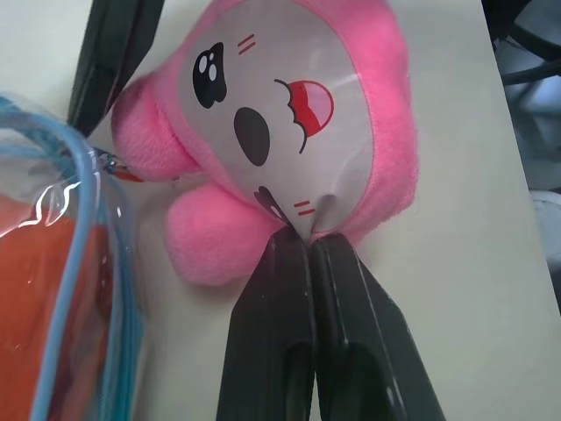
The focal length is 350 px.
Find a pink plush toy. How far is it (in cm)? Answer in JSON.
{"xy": [281, 100], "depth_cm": 9.0}
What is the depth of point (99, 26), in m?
0.09
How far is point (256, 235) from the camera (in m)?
0.11
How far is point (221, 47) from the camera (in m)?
0.10
